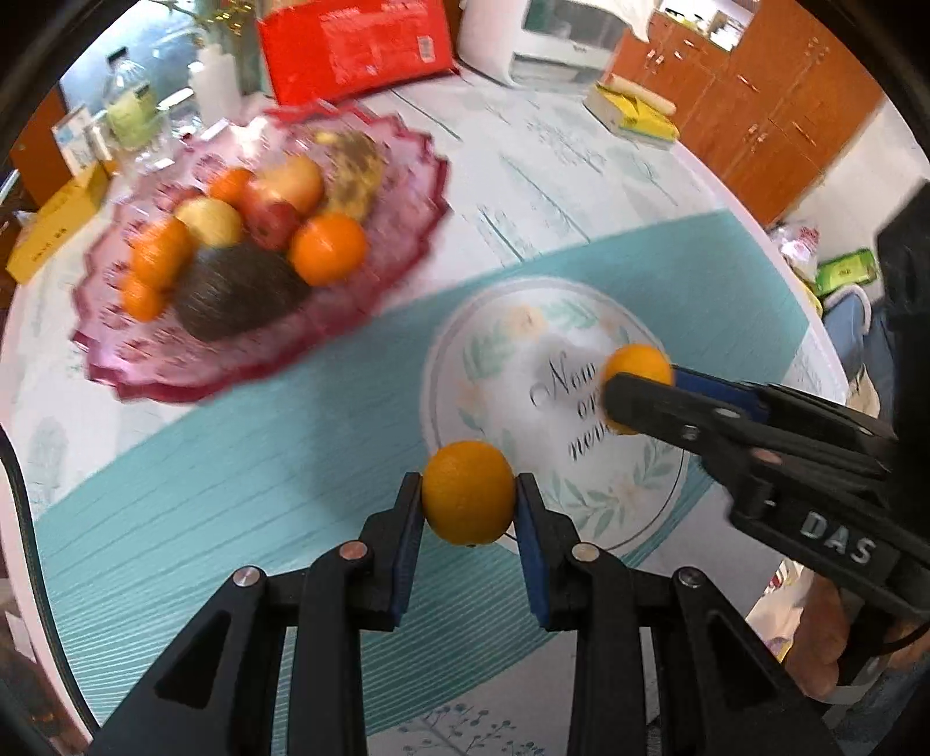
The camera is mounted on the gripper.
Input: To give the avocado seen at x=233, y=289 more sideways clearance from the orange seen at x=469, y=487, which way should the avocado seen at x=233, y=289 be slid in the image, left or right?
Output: Left
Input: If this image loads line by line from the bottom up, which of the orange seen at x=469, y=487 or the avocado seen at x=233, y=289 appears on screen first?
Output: The orange
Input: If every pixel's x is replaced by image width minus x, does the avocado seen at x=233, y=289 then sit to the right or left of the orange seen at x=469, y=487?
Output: Right
